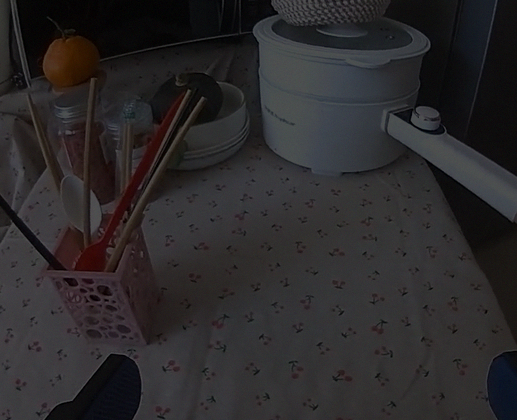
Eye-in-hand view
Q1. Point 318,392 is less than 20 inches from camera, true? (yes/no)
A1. yes

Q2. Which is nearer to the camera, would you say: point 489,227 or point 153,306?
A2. point 153,306

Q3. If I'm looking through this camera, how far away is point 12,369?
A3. 13.3 inches

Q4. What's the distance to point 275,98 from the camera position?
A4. 20.4 inches

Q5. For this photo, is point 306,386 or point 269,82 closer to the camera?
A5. point 306,386

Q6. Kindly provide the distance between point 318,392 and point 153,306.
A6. 7.0 inches

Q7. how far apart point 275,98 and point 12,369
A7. 17.1 inches

